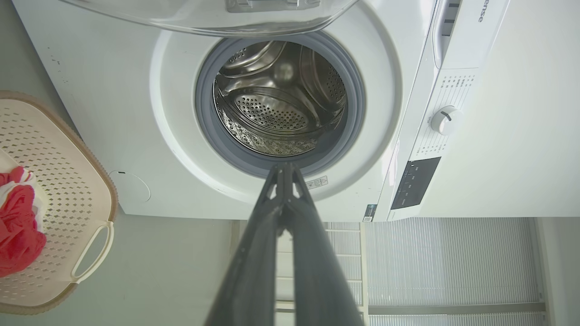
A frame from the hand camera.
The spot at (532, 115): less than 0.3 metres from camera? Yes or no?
no

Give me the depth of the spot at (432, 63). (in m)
0.385 metres

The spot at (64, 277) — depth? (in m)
0.354 metres

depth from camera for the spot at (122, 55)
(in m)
0.390 metres

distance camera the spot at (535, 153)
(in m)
0.513 metres

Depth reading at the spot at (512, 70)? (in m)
0.407 metres

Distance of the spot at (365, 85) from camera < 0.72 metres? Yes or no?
yes

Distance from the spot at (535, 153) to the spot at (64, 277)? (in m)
1.017 metres

